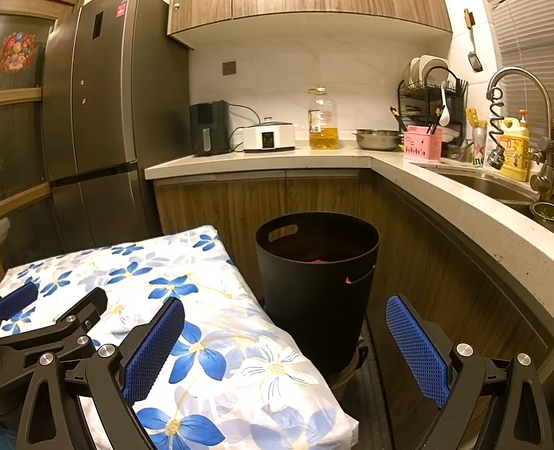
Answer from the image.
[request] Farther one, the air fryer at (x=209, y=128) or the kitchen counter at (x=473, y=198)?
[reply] air fryer
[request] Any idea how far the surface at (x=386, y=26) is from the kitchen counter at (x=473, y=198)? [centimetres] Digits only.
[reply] 122.8
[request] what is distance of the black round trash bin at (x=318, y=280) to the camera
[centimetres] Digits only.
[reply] 34.6
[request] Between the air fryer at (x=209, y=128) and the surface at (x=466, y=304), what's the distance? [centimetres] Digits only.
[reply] 129.5
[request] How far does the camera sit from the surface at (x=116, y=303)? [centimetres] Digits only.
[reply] 35.2
